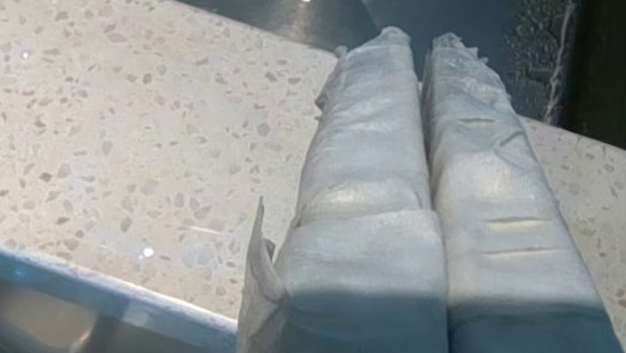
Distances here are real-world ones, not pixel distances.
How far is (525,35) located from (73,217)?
1.306 feet

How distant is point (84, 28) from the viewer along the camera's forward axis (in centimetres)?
25.1

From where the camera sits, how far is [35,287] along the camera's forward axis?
0.772 feet

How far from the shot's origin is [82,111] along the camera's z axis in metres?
0.24

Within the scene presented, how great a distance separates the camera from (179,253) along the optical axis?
22.5 cm

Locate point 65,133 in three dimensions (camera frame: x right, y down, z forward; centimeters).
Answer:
(-7.5, -1.3, 23.7)

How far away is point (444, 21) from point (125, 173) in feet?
1.17

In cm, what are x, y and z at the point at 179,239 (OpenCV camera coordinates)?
(-3.9, 1.8, 22.7)

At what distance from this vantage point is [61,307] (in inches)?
9.91

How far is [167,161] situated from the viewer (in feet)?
0.78

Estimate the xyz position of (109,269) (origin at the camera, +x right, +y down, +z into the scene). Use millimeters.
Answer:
(-57, 26, 222)

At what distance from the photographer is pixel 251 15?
1.729ft

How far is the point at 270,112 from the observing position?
0.25 m

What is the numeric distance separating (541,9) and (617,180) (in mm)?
331

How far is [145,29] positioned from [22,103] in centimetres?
4.5

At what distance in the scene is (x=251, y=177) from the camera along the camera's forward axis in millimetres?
237

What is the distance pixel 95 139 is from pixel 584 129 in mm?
322
